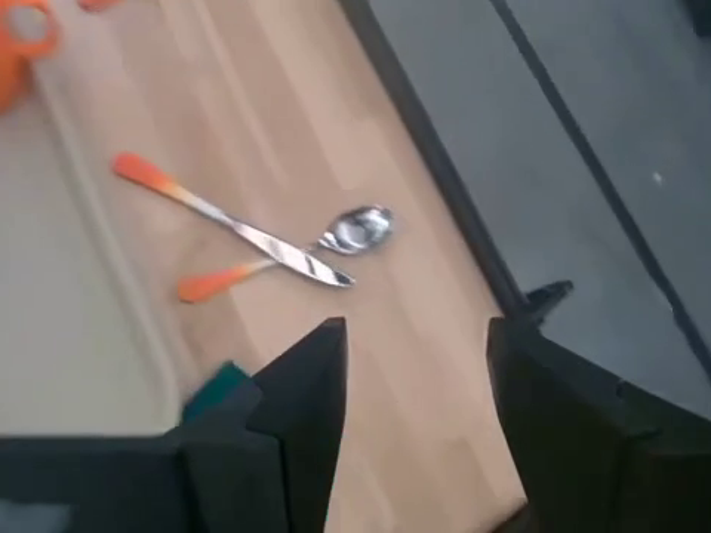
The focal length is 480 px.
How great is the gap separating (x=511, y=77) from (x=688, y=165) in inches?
34.04

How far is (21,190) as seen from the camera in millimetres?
384

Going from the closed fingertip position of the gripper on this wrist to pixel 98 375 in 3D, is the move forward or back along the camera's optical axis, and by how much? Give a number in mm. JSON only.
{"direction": "forward", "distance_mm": 256}

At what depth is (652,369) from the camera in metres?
1.641

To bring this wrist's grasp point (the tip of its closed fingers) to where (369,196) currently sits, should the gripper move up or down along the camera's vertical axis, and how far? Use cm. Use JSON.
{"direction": "up", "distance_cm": 8.9}

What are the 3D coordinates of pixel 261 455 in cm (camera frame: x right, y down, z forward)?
(-1.2, 2.4, 6.1)

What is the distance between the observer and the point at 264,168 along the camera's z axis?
1.498ft

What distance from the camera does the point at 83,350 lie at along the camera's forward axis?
0.367 m

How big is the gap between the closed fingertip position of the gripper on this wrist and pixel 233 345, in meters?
0.322

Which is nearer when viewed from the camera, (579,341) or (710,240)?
(579,341)

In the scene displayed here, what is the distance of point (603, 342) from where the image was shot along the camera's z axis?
1.605 metres

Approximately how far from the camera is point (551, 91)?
6.085ft

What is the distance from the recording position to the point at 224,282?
1.364 ft

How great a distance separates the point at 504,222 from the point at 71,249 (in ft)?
4.749

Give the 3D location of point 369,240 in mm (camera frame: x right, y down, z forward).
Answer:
(14, -25, 461)

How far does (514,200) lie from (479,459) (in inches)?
53.64

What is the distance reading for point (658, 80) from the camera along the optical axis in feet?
6.736

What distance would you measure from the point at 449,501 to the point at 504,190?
139.7 centimetres

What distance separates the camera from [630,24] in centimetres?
210.2

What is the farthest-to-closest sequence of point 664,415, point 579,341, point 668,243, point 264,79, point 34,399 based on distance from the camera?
point 668,243 → point 579,341 → point 264,79 → point 34,399 → point 664,415

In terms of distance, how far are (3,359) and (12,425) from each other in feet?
0.159

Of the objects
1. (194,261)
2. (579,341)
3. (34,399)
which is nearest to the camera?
(34,399)

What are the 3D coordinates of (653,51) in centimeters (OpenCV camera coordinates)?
(135.2, -97.6, 209.9)

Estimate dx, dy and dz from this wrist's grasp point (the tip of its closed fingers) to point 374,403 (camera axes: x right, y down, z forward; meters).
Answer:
(0.004, 0.105, 0.318)

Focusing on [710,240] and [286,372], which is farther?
[710,240]

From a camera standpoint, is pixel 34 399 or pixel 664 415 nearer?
pixel 664 415

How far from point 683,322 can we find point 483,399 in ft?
5.506
